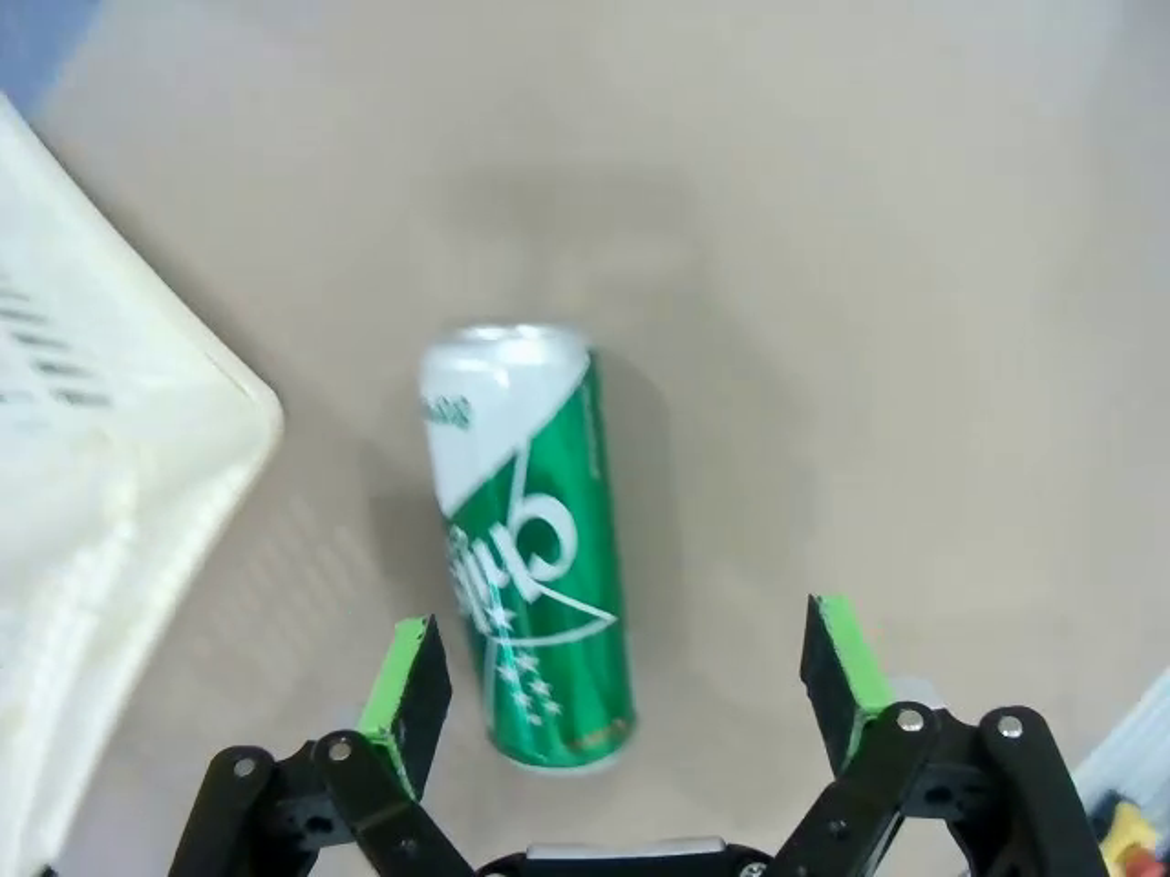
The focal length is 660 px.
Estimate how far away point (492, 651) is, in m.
0.187
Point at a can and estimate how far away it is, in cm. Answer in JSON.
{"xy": [509, 391], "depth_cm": 16.6}
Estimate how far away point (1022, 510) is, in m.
0.229
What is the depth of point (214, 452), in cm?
18.6
